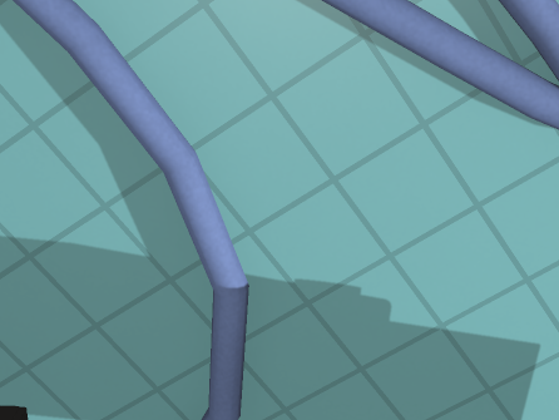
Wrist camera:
* **point (281, 380) vs point (431, 98) nearer:** Point (431, 98).
* **lens-to-point (394, 266) distance:** 12.6 centimetres.
* **range to point (197, 68):** 11.4 centimetres.
* **point (386, 350) observed depth:** 13.3 centimetres.
* **depth to point (102, 172):** 12.2 centimetres.
* **point (124, 141) z distance from camera:** 12.0 centimetres.
